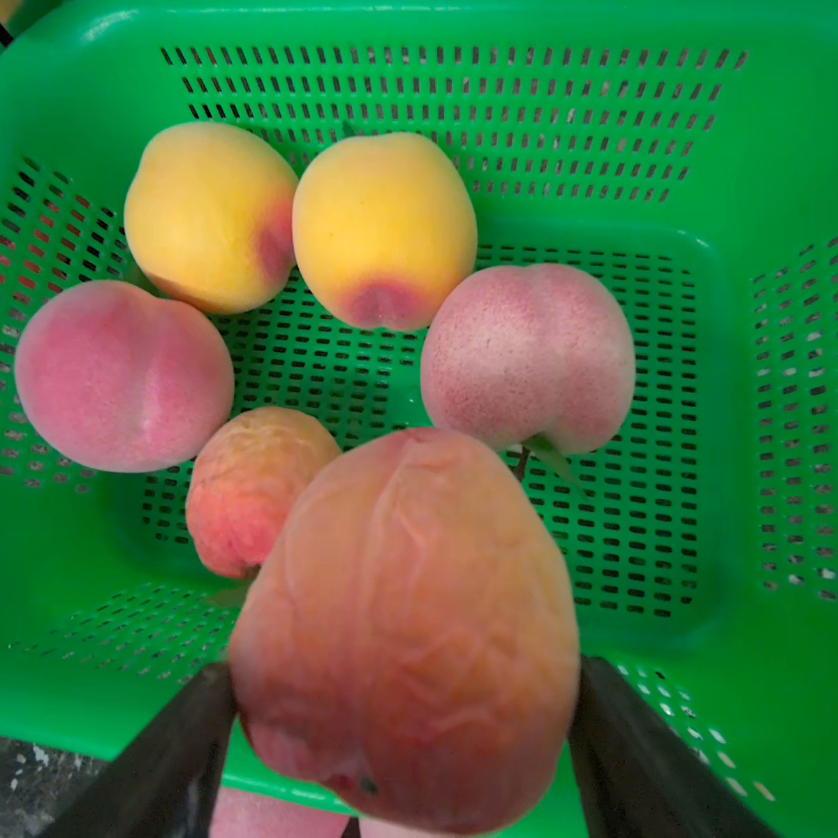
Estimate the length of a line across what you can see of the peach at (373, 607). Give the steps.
Physical span ~ 6.0 cm
Edge pixels: (264, 563), (577, 690)
Apparent span = sqrt((577 - 264)**2 + (690 - 563)**2) = 338 px
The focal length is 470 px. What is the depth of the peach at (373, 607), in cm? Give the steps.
Distance from the camera = focal length * physical span / apparent span = 470 * 6.0 / 338 = 8.3 cm
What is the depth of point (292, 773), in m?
0.082
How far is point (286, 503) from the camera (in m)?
0.174
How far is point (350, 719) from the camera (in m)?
0.074
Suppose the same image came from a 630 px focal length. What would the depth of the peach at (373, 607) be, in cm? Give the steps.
Distance from the camera = focal length * physical span / apparent span = 630 * 6.0 / 338 = 11.2 cm
